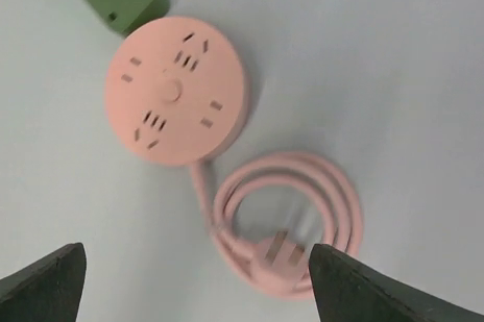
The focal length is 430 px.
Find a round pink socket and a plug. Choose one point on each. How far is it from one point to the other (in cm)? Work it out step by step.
Round pink socket: at (176, 80), depth ≈ 31.1 cm
Plug: at (279, 265), depth ≈ 31.4 cm
Difference in the image plane ≈ 15.3 cm
Depth difference = 31.4 − 31.1 = 0.3 cm
Total distance = √(difference in the image plane² + depth difference²) = √(15.3² + 0.3²) = 15.3 cm
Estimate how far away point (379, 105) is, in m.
0.31
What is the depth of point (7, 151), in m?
0.37
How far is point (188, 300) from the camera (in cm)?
34.3
